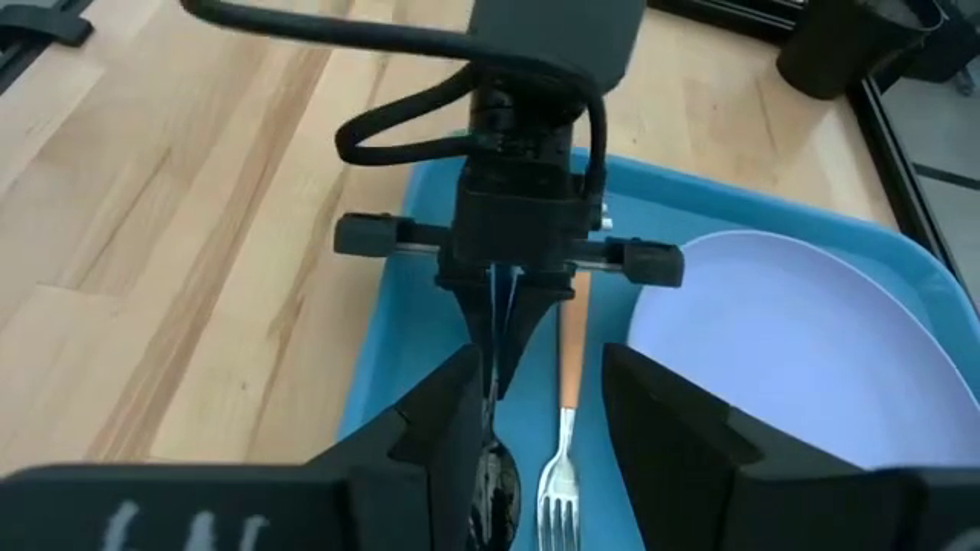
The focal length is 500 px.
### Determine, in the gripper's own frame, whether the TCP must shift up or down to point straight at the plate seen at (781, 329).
down

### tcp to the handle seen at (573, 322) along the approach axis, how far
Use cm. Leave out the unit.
18.3

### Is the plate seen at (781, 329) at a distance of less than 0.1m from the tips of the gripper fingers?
No.

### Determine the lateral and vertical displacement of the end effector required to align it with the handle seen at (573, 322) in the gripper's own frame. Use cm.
4.0 right, 7.8 down

